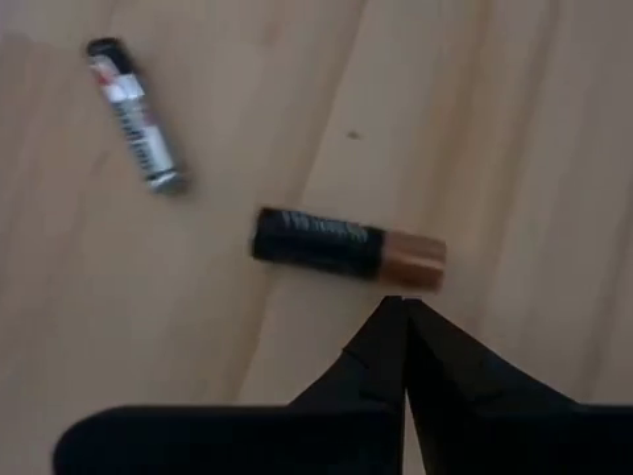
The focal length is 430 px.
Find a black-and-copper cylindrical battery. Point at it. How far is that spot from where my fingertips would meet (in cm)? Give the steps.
Where the fingertips would meet: at (401, 316), depth ≈ 11.0 cm
Black-and-copper cylindrical battery: at (368, 252), depth ≈ 10.6 cm
Ahead = object depth - fingertip depth = 10.6 - 11.0 = -0.4 cm
Right of the fingertips ≈ -0.8 cm
Down from the fingertips ≈ -1.6 cm
Distance = √(ahead² + right² + down²) = √((-0.4)² + (-0.8)² + (-1.6)²) = 1.8 cm
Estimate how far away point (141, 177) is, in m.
0.117
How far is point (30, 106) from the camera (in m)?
0.117
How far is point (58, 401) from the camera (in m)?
0.110
